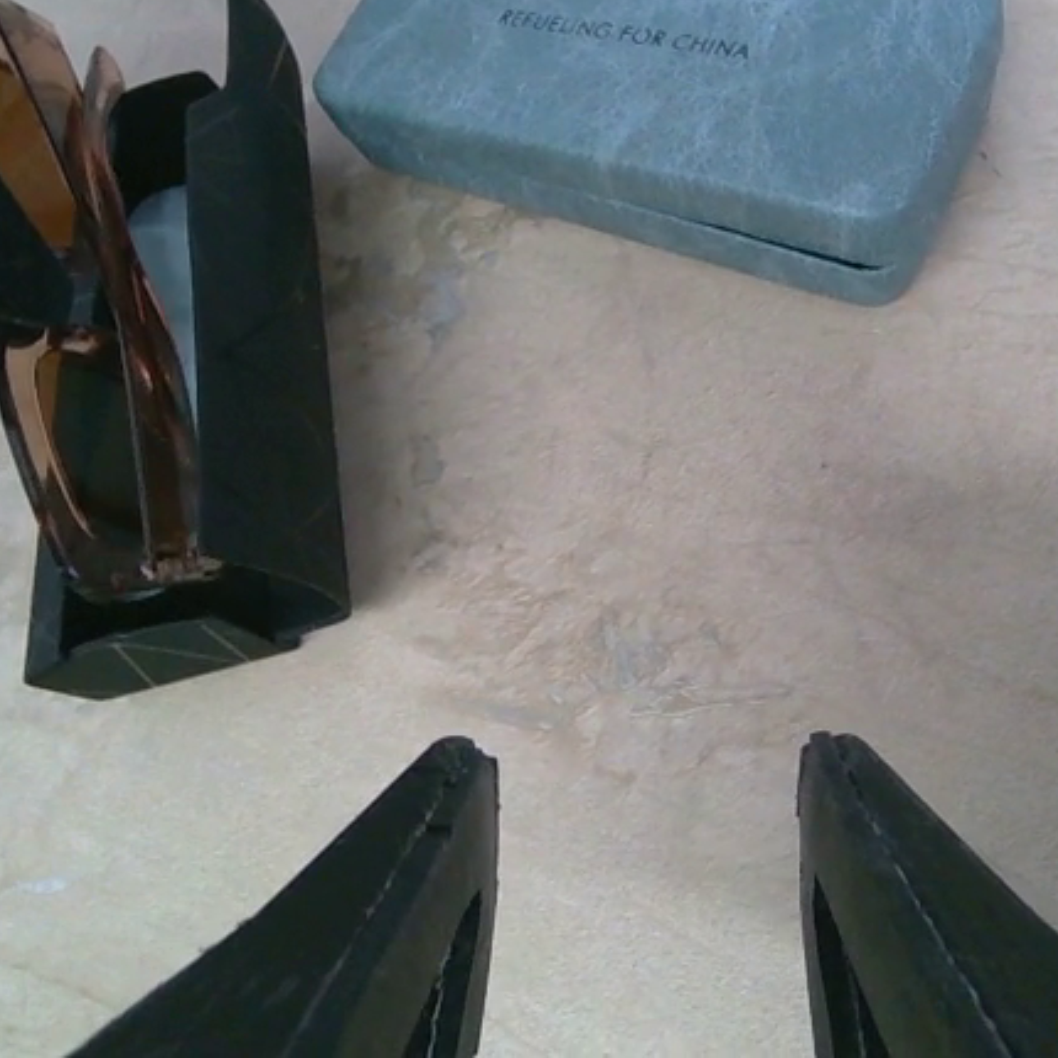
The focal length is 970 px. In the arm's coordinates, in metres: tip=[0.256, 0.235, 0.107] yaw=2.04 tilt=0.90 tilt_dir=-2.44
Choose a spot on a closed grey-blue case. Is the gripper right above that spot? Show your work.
Closed grey-blue case: pixel (668, 87)
Spot straight below the gripper: (794, 839)
Offset right in the picture ≈ -0.014 m
Offset up in the picture ≈ 0.152 m
Picture right, in the arm's axes = (cos(yaw), sin(yaw)) = (cos(2.04), sin(2.04)) = (-0.452, 0.892)
Picture up, in the arm's axes = (-sin(yaw), cos(yaw)) = (-0.892, -0.452)
Move = offset right · picture right + offset up · picture up = -0.014 · (-0.452, 0.892) + 0.152 · (-0.892, -0.452) = (-0.129, -0.081) m
Goal = tip + move = (0.256, 0.235) + (-0.129, -0.081) = (0.127, 0.154) m
Distance to move = √((-0.129)² + (-0.081)²) = 0.152 m
Lined up (within 0.02 m)? 0.152 ≥ 0.02, so no
